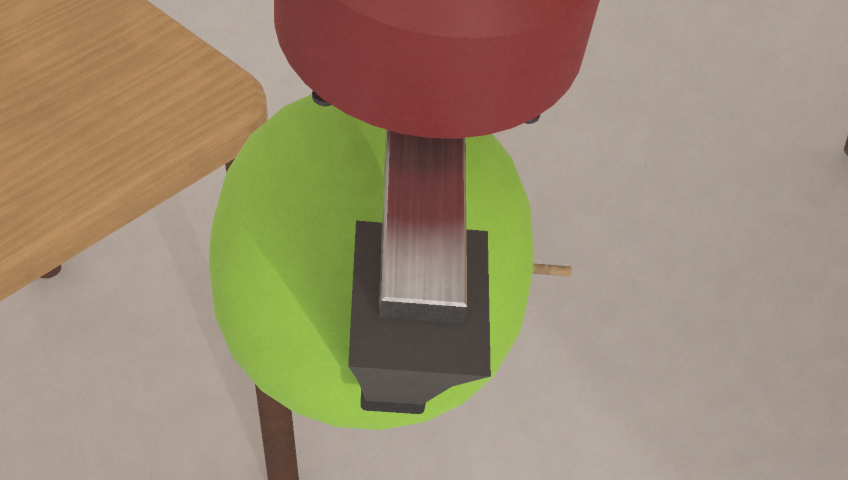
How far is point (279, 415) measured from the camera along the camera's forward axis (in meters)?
1.18

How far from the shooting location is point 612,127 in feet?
5.32

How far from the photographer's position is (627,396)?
4.427 ft

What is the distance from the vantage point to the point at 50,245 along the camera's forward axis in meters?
0.86

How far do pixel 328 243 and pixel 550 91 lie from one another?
0.06m

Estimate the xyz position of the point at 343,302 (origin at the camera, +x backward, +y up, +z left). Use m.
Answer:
(-0.293, -0.013, 0.017)

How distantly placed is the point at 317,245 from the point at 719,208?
1283 mm

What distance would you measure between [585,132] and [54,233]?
0.87 m

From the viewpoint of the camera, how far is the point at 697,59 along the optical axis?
5.605 ft

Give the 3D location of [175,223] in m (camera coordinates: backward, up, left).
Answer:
(-1.510, 0.018, 0.269)

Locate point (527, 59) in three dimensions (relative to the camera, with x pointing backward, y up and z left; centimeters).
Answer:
(-24.3, 3.1, -1.8)

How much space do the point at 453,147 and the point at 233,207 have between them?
6.9 centimetres

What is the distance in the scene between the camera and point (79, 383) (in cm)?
135.8

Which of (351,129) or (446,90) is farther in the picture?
(351,129)

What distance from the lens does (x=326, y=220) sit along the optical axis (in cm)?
29.4

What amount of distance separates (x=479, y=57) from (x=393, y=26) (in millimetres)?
16

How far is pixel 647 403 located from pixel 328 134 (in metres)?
1.08

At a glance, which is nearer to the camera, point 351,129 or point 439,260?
point 439,260

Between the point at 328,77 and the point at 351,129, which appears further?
the point at 351,129

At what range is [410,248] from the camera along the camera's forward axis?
0.24m

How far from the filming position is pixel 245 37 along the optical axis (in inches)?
68.31
